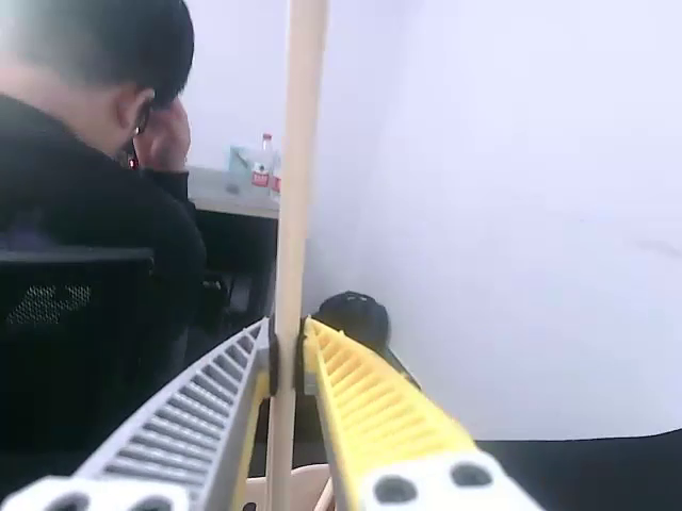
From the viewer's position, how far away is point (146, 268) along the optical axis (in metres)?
0.46

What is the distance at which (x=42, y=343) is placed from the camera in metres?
0.43

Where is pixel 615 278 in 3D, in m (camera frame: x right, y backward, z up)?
(0.443, -0.753, -0.046)

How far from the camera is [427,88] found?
4.514 feet

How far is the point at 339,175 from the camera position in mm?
1710

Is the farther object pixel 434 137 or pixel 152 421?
pixel 434 137

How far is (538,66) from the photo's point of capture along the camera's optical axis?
967 mm

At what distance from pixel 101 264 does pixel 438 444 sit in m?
0.41

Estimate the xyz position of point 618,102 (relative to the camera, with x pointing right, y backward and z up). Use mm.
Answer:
(466, -780, 235)

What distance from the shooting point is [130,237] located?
18.65 inches

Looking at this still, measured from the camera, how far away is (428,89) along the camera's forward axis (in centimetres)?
136.8

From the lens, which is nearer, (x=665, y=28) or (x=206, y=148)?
(x=665, y=28)

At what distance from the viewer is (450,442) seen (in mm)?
84

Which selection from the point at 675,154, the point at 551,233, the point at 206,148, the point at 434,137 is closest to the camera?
the point at 675,154

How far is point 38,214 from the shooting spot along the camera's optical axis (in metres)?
0.42

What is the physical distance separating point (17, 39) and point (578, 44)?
2.858 feet

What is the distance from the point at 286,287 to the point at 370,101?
5.265ft

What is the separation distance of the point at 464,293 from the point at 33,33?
934 millimetres

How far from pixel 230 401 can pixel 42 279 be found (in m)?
0.38

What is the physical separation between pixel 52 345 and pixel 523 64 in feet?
3.24

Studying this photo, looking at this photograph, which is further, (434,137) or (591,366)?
(434,137)

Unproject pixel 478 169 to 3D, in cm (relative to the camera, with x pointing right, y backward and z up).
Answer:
(34.4, -110.9, 18.1)

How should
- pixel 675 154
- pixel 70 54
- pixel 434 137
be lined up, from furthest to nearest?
pixel 434 137 → pixel 675 154 → pixel 70 54
